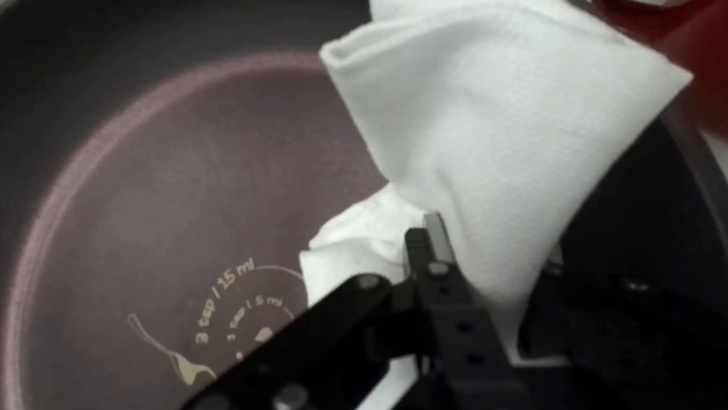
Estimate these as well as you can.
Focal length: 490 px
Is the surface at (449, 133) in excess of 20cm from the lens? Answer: no
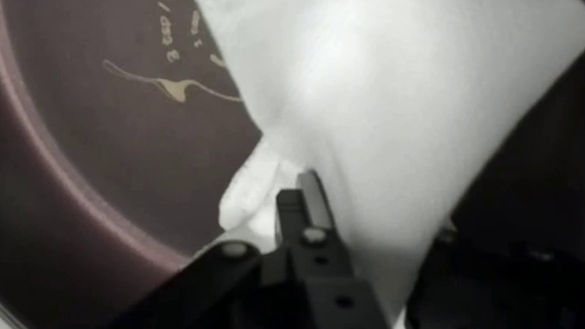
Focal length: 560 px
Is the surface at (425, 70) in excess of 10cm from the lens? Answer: yes
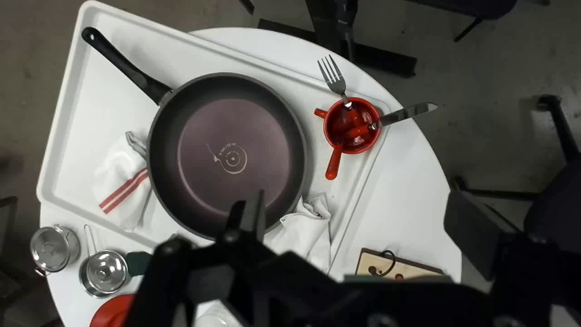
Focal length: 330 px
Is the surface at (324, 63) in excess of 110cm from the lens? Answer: no
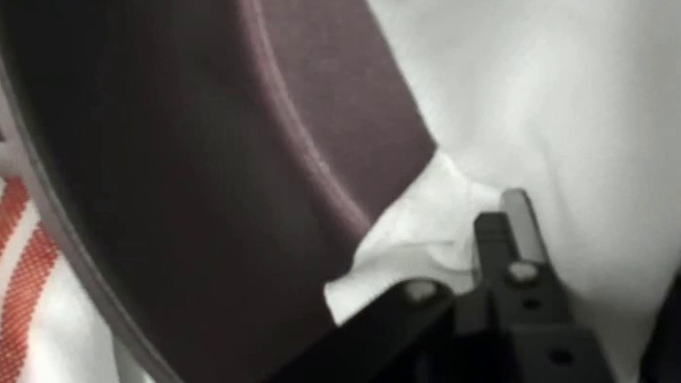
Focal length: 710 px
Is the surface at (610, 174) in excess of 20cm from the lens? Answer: no
